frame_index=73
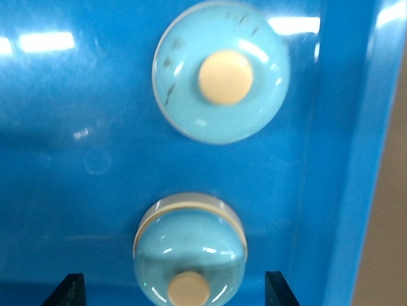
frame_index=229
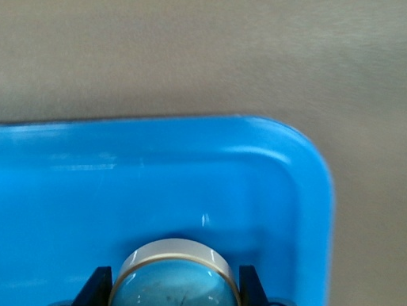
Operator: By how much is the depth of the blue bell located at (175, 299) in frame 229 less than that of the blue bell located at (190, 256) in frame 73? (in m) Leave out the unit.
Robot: 0.024
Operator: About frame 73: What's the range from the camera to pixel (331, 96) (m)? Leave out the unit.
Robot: 0.145
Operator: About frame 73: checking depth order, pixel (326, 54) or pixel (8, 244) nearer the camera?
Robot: pixel (326, 54)
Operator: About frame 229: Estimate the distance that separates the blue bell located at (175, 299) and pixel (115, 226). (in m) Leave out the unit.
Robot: 0.059
